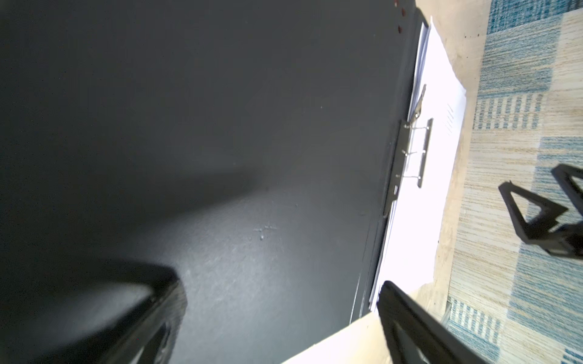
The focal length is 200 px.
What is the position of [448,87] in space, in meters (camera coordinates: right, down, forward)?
(0.232, -0.116, 0.281)

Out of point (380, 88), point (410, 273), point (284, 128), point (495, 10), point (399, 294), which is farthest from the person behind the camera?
point (495, 10)

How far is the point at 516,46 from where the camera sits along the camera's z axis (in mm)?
444

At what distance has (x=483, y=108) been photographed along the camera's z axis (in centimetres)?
49.1

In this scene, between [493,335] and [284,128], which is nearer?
[284,128]

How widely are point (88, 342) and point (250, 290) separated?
65 millimetres

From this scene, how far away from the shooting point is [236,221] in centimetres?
10.0

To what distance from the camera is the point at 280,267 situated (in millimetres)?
124

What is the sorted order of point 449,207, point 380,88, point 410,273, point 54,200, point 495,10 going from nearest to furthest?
point 54,200
point 380,88
point 410,273
point 449,207
point 495,10

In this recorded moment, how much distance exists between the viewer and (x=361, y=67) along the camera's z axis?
0.148m

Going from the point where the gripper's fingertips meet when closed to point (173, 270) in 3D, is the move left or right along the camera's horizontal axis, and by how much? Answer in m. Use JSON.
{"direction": "left", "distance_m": 0.044}

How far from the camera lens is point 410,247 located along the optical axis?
27.0 centimetres

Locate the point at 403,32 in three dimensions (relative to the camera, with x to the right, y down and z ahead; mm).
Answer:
(108, -120, 180)

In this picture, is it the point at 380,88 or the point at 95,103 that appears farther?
the point at 380,88

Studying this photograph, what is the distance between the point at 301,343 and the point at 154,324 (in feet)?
0.382

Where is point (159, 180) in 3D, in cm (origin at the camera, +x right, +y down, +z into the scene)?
(-4.6, 0.1, 7.7)

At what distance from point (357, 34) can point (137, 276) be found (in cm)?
17.7

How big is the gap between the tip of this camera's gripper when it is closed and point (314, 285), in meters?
0.065

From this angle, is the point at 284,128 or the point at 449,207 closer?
the point at 284,128

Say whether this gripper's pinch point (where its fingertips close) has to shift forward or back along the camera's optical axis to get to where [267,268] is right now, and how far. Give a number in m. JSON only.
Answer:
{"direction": "forward", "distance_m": 0.024}

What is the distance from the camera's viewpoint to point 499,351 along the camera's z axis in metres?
0.505

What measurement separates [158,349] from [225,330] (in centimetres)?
3.4

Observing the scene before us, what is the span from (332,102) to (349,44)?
3.9cm

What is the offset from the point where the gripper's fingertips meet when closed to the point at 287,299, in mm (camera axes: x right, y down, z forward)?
(4, 25, 39)

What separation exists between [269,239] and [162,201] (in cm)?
5.9

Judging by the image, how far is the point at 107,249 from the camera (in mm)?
69

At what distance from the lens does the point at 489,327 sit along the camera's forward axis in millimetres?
514
